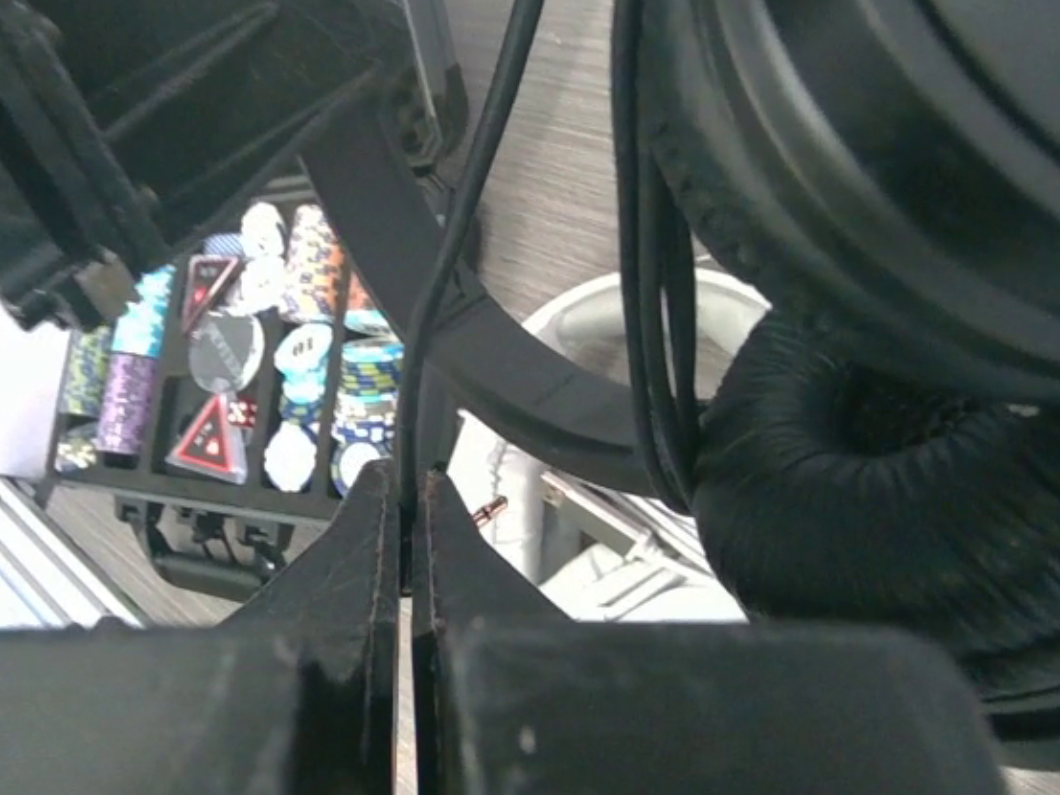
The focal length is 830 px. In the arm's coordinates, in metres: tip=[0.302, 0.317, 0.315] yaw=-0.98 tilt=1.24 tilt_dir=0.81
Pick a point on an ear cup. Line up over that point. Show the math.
Ear cup: pixel (1018, 531)
Where the gripper would land: (709, 571)
Offset right in the image: about 0.087 m
Offset up in the image: about -0.017 m (as if seen from straight overhead; perspective puts the point's pixel above the landing spot)
Image right, in the arm's axes = (cos(yaw), sin(yaw)) = (cos(-0.98), sin(-0.98)) = (0.557, -0.830)
Image up, in the arm's axes = (-sin(yaw), cos(yaw)) = (0.830, 0.557)
Move = offset right * image right + offset up * image up = 0.087 * (0.557, -0.830) + (-0.017) * (0.830, 0.557) = (0.034, -0.082) m
New position = tip + move = (0.302, 0.317) + (0.034, -0.082) = (0.336, 0.235) m
Distance to move = sqrt(0.034^2 + (-0.082)^2) = 0.089 m
Lined up already (within 0.02 m)? 0.089 >= 0.02, so no
